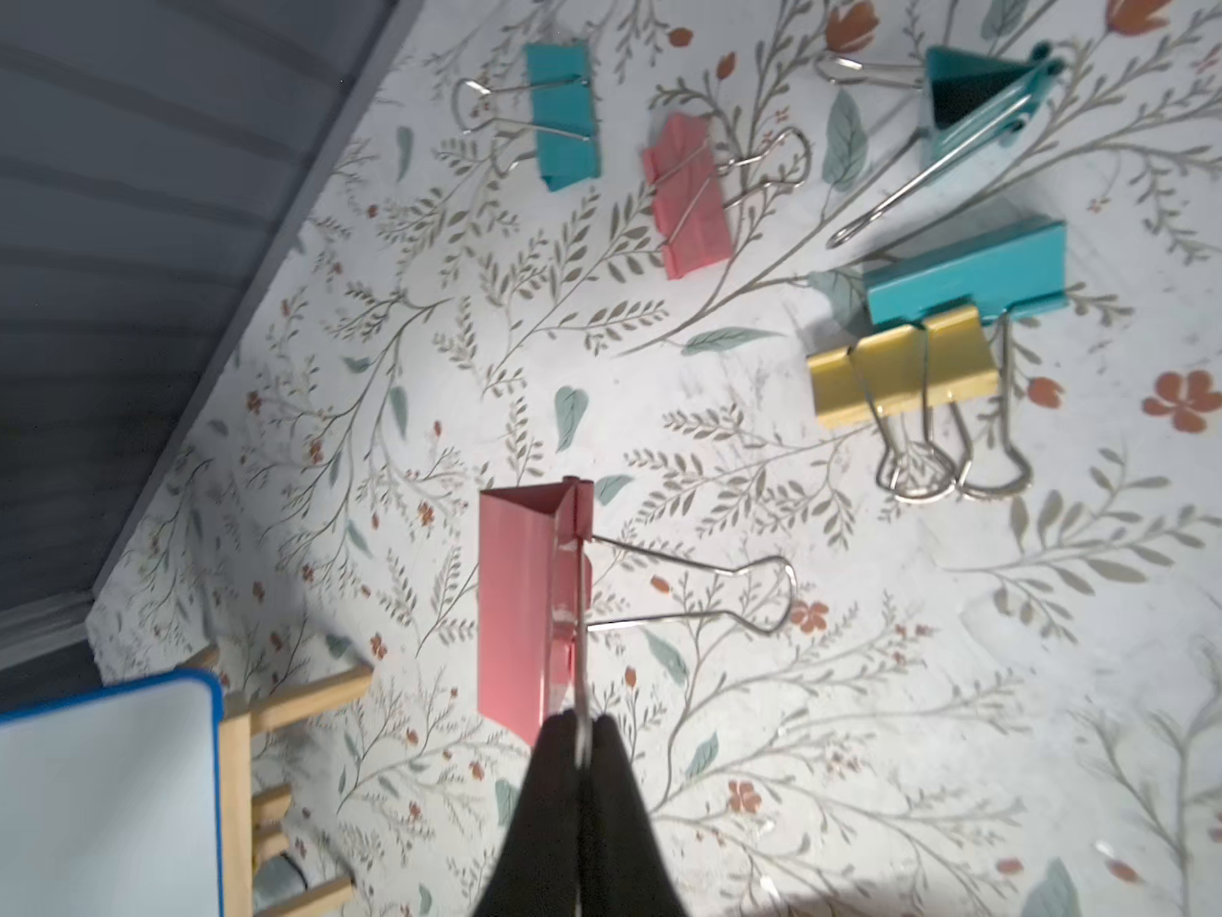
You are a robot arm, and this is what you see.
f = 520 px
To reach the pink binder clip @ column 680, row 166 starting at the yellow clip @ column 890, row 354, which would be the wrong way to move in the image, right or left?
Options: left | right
right
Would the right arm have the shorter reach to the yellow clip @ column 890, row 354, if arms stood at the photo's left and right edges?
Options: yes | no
yes
